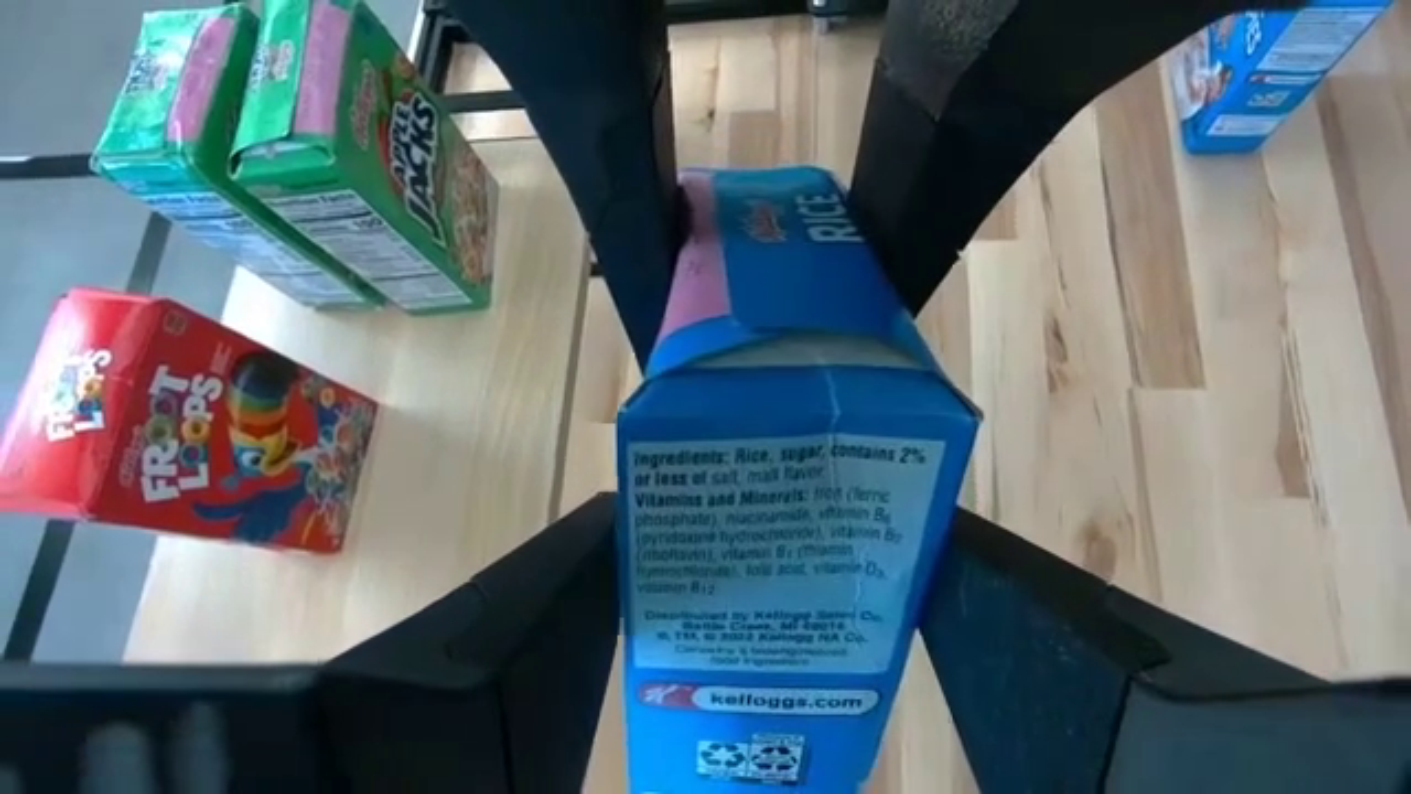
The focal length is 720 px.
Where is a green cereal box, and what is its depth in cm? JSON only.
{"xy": [360, 164], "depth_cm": 25.1}
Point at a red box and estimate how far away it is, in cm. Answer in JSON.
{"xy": [179, 433], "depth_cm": 23.9}
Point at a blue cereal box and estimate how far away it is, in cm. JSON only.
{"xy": [796, 422], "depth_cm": 8.0}
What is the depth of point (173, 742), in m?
0.04
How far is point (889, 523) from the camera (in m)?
0.09
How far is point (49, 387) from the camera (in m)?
0.22
